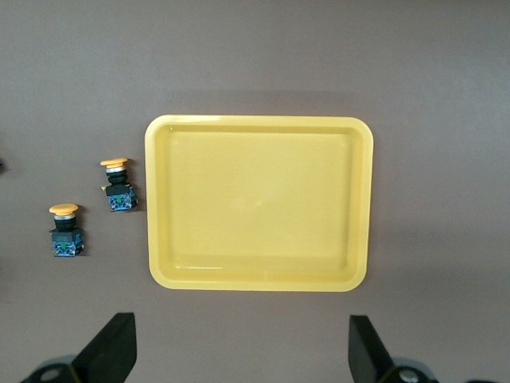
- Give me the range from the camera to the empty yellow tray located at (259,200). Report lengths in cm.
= 57.0
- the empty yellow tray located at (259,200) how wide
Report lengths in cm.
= 33.5
